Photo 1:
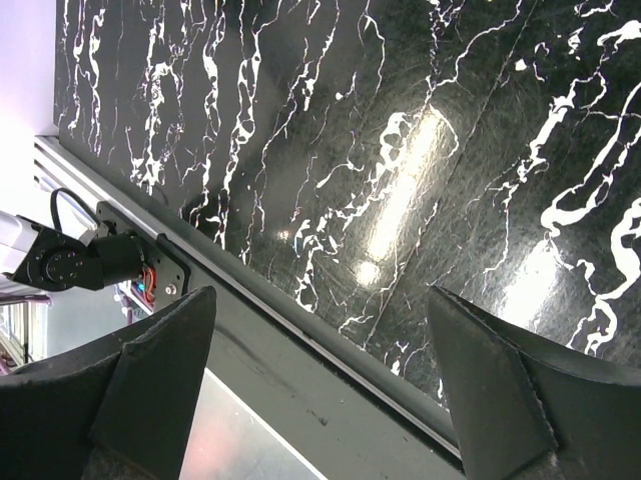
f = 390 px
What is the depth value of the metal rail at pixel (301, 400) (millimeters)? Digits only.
414

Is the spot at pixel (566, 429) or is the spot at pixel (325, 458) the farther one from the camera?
spot at pixel (325, 458)

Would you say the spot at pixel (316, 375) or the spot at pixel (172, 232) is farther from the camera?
spot at pixel (172, 232)

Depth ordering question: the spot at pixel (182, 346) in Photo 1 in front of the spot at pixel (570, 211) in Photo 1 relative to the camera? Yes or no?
Yes.

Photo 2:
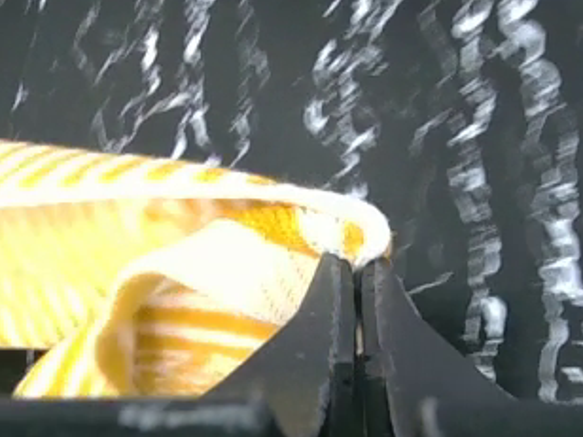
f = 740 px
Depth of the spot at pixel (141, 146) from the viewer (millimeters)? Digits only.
558

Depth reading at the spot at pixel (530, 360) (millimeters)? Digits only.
481

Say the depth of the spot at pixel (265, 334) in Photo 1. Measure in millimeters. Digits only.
426

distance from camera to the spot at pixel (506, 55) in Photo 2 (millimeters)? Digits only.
570

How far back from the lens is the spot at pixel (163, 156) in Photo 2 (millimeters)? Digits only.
554

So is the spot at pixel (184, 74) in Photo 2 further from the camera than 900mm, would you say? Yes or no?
No.

